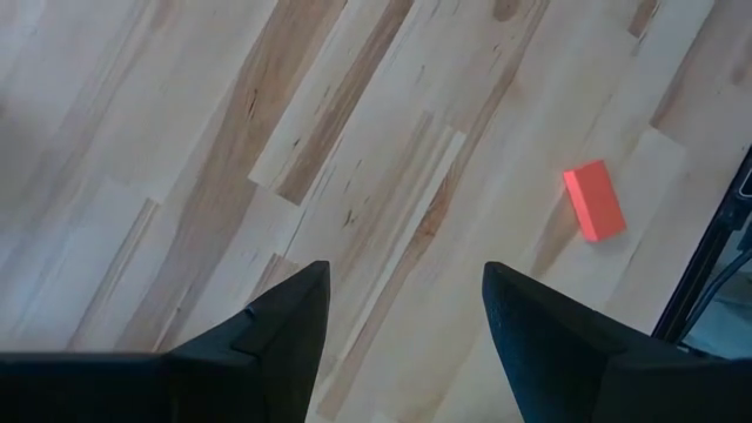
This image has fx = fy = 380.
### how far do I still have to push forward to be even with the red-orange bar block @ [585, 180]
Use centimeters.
Approx. 20 cm.

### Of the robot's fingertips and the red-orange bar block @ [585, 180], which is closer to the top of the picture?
The red-orange bar block @ [585, 180] is closer to the top edge than the robot's fingertips.

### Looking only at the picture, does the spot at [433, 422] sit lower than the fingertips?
Yes.

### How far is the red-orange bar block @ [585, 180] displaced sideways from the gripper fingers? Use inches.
I'd say 6 in to the right.

